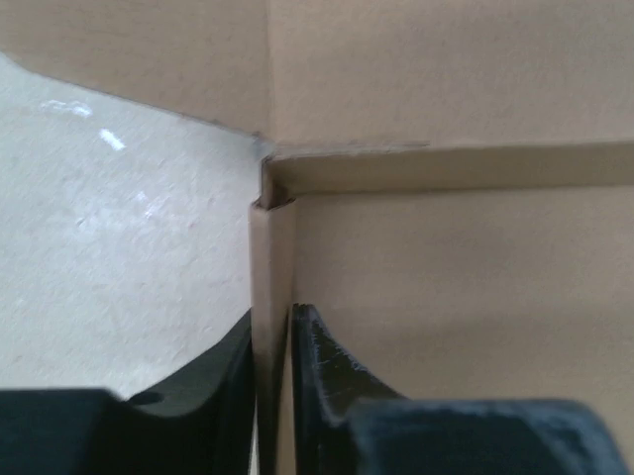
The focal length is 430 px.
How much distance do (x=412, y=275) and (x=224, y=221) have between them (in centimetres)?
7.5

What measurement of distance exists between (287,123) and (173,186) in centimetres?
7.4

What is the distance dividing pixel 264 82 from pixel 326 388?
67 millimetres

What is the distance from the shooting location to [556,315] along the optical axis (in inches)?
6.81

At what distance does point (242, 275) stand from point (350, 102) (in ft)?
0.28

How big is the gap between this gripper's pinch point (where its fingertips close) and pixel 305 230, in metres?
0.03

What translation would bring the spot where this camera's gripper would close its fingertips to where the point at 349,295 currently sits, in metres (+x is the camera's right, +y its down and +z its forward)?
(0.024, -0.003, 0.019)

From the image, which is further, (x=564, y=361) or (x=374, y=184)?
(x=564, y=361)

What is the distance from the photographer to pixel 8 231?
0.507 ft

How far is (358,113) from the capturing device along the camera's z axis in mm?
101

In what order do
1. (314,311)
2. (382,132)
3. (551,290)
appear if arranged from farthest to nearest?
(551,290) → (314,311) → (382,132)

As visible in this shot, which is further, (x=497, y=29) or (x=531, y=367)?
(x=531, y=367)

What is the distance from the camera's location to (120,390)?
6.60 inches

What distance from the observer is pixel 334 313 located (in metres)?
0.17

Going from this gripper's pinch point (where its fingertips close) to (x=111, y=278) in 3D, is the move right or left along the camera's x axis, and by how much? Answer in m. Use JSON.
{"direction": "left", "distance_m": 0.067}

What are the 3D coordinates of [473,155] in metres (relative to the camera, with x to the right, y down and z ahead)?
(0.041, -0.022, 0.114)

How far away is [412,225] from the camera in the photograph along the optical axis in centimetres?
16.4

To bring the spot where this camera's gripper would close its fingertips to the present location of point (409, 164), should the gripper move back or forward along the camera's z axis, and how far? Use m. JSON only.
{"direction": "back", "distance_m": 0.027}

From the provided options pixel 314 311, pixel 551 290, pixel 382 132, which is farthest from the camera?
pixel 551 290

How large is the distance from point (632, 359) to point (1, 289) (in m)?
0.25

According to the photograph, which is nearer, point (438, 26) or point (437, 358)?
point (438, 26)

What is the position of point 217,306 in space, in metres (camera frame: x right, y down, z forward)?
(-0.039, 0.027, 0.164)

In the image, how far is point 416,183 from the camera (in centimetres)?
15.2

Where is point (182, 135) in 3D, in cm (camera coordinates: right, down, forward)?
(-4.9, -3.7, 15.3)

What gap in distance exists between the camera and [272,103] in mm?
97

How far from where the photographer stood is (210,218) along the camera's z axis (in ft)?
0.52
